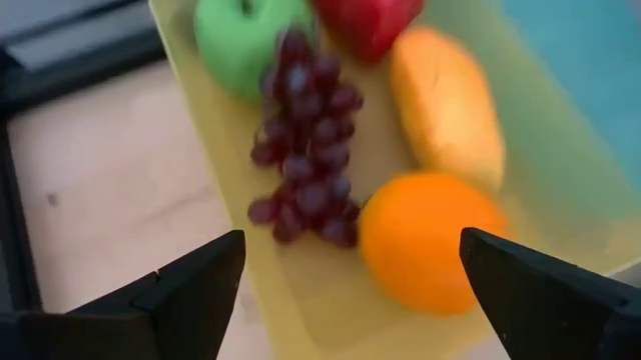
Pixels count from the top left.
- Were the wrist camera rolled upside down about its lens axis, would the lime-green apple at (238, 25) show up to the right or left of the orange at (422, 208)? Answer in JSON.
- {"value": "right"}
- If the photo were flipped upside down, which of the lime-green apple at (238, 25) or the orange at (422, 208) would end up nearer the top edge? Answer in JSON.
- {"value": "the orange"}
- With the origin at the orange at (422, 208) and x increasing to the right in the image, is the lime-green apple at (238, 25)'s x coordinate positive or negative? Answer in JSON.
- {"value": "negative"}
- To drop the yellow bin at (571, 196) out of the shot soonest, which way should the camera pan, left or right? Answer in JSON.
- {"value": "left"}
- In a horizontally flipped, selfie-style version of this photo, is the yellow bin at (571, 196) on the right or left? Answer in JSON.
- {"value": "left"}
